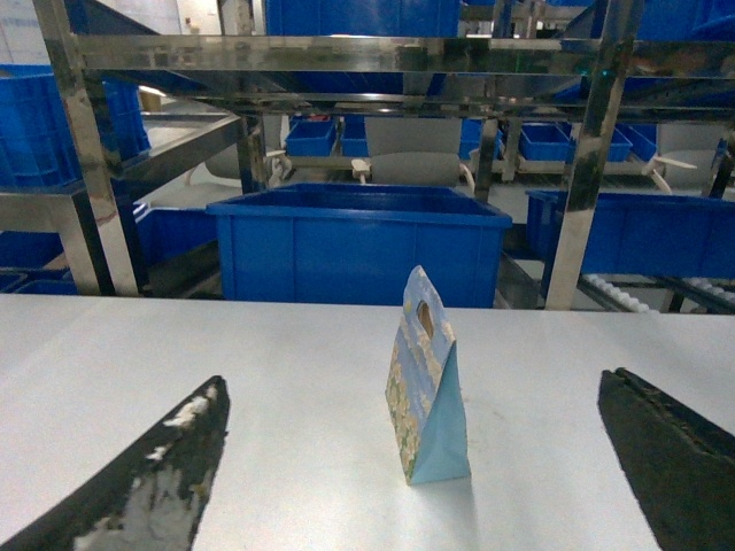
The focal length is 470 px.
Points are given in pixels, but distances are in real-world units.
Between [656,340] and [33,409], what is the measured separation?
0.743 m

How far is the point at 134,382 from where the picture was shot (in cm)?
52.6

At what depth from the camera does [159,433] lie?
0.258 ft

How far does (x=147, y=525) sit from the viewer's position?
0.070 m

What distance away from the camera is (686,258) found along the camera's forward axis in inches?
41.58

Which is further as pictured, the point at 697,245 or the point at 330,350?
the point at 697,245

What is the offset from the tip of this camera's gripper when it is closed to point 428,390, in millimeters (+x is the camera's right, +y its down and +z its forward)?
(32, 61, 274)

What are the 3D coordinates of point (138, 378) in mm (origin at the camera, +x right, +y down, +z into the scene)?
(-277, 105, 533)

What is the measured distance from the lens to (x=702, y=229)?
103.0 centimetres

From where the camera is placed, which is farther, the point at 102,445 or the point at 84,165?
the point at 84,165

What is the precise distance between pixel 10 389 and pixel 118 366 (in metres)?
0.106

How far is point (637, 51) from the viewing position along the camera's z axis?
1.705 feet

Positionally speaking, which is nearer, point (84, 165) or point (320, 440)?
point (320, 440)

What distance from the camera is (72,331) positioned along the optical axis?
2.013 ft

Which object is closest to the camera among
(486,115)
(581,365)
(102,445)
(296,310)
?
(102,445)

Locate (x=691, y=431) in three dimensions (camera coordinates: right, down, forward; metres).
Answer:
(0.053, 0.024, 0.078)

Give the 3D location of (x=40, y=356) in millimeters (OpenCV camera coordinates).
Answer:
(-413, 84, 564)

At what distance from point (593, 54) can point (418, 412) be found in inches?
17.55

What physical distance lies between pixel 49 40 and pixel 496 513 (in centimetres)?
70.7

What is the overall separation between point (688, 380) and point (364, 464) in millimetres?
398

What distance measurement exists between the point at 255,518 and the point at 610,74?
586mm

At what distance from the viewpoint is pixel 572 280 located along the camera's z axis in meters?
0.661

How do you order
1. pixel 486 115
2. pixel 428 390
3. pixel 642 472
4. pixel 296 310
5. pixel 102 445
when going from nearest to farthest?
pixel 642 472, pixel 428 390, pixel 102 445, pixel 296 310, pixel 486 115

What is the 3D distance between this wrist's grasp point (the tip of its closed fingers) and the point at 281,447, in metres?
0.377

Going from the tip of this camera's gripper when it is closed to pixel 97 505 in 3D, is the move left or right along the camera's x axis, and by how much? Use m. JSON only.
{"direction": "left", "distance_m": 0.048}

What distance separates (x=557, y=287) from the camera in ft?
2.185

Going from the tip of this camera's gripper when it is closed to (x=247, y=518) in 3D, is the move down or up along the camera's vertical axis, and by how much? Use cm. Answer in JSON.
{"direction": "down", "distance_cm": 16.4}
